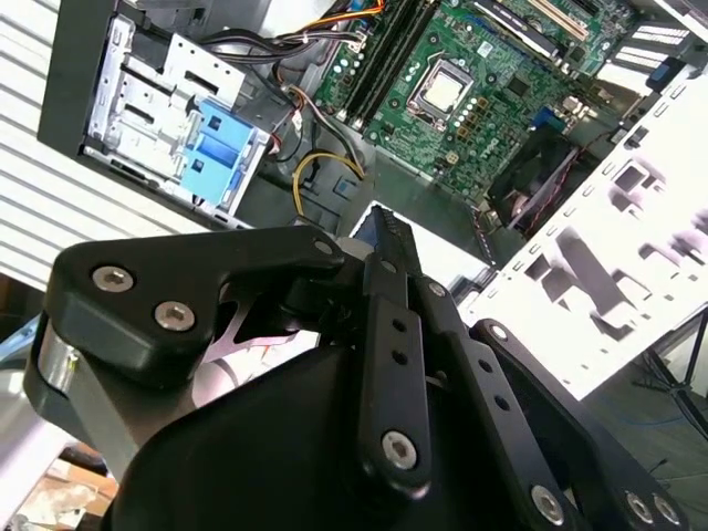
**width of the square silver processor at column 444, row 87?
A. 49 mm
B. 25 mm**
A

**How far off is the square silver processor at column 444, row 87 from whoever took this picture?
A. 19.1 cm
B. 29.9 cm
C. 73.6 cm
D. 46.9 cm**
D

